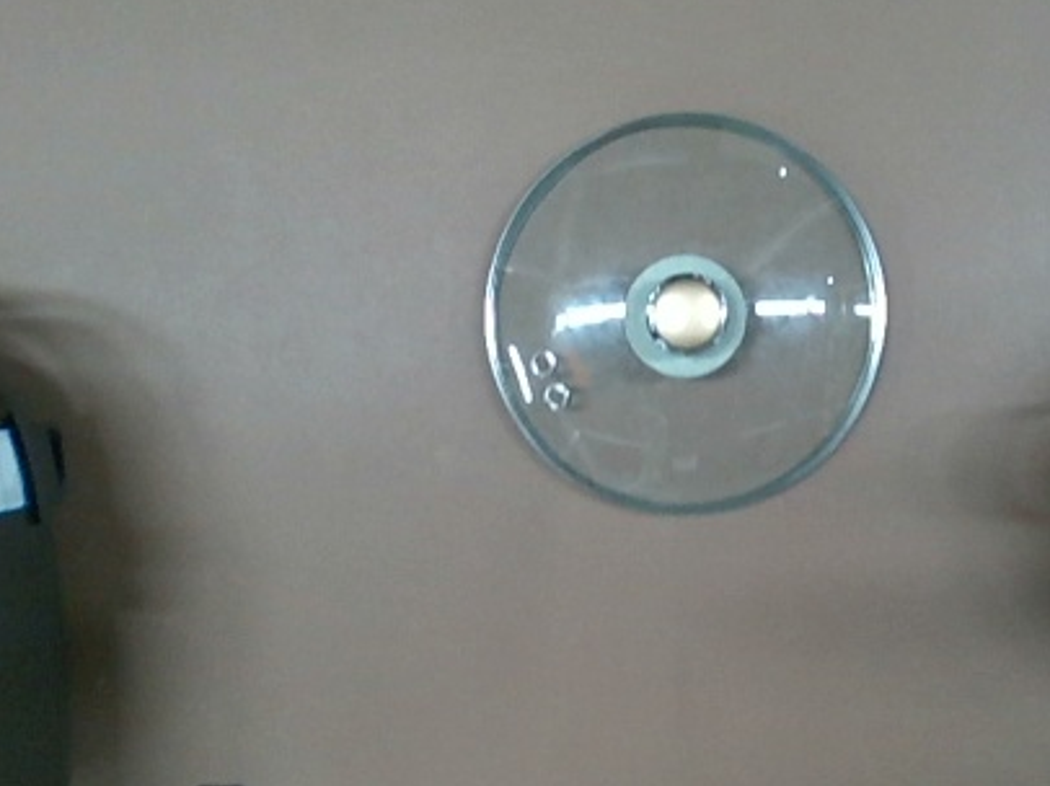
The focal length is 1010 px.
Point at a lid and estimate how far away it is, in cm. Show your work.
Pixel: (689, 298)
Edges: (487, 312), (885, 312)
Span in the image = 885 - 487 = 398 px
True span ≈ 24.2 cm
Depth = focal length * true span / span in the image = 1010 * 24.2 / 398 = 61.4 cm
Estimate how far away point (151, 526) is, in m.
0.630
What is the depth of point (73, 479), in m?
0.628
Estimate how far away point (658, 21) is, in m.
0.595
